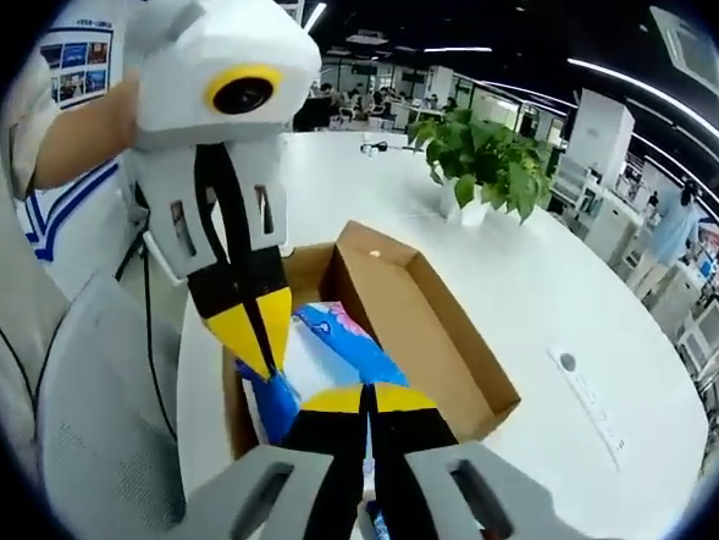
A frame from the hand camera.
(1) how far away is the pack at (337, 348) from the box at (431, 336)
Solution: approx. 20.2 cm
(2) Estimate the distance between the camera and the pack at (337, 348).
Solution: approx. 15.7 cm
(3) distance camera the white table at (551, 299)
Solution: approx. 44.4 cm
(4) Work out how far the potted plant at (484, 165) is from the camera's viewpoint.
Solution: approx. 48.4 cm
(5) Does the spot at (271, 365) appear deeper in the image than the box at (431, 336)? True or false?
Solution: false
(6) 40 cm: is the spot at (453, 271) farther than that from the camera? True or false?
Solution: true
